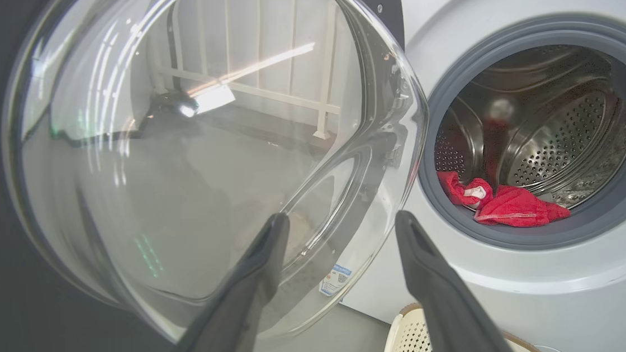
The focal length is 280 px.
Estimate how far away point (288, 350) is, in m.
0.523
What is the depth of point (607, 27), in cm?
29.8
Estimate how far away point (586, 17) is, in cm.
30.5
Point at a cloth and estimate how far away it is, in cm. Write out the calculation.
Position in the image: (513, 208)
Opposite edges: (445, 192), (559, 218)
Size in pixels = sqrt((559 - 445)^2 + (218 - 192)^2) = 117 px
Actual size ≈ 19.4 cm
Distance = focal length * actual size / size in pixels = 280 * 19.4 / 117 = 46.4 cm
